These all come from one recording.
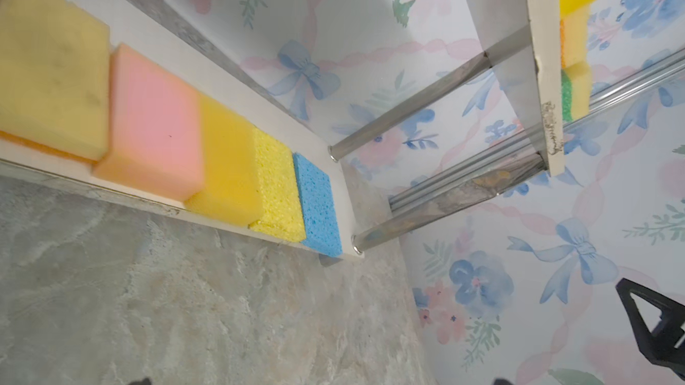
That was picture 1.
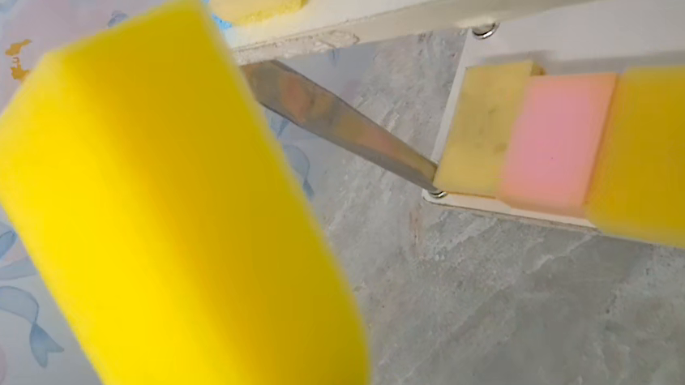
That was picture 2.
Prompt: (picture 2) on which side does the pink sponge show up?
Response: right

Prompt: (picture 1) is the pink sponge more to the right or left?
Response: left

